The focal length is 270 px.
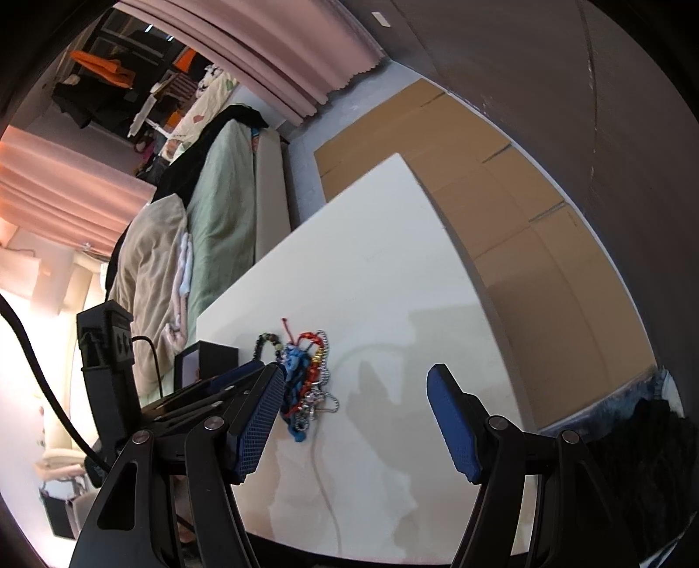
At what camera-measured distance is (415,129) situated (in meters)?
0.850

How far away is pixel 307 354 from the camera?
0.245 meters

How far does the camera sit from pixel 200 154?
0.920 metres

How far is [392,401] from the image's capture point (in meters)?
0.188

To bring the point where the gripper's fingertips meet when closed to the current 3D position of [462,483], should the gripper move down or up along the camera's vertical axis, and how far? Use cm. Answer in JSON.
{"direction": "down", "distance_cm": 8.3}

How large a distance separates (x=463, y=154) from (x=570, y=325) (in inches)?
23.02

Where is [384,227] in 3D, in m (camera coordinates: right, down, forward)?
(0.028, -0.065, 0.234)

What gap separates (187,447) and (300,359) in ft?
0.600

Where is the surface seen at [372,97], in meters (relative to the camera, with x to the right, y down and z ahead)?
(0.097, -1.029, 1.080)

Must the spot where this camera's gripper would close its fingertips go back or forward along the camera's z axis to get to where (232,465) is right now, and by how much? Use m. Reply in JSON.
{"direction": "back", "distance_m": 0.072}

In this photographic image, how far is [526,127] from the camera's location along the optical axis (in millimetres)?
474

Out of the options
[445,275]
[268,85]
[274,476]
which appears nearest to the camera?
[445,275]

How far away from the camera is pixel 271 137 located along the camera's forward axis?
122.3cm

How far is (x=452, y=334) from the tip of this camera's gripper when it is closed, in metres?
0.080

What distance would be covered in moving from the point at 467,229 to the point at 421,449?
617mm

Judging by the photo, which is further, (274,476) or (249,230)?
(249,230)

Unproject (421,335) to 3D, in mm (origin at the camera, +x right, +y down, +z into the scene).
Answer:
(49, 25, 187)

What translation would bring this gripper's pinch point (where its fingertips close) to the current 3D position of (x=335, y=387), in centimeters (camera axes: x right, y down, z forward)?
(-1.7, 3.9, 9.4)

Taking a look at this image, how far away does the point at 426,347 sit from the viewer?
0.183 m

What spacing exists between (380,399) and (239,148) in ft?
3.562

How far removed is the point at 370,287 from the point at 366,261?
0.084ft

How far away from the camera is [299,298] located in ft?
0.921

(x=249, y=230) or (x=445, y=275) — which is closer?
(x=445, y=275)

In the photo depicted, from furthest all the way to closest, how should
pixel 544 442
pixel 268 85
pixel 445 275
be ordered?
pixel 268 85 > pixel 445 275 > pixel 544 442

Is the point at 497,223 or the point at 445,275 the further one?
the point at 497,223

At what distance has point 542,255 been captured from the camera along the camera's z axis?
50.9 cm

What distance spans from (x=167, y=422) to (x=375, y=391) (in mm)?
152
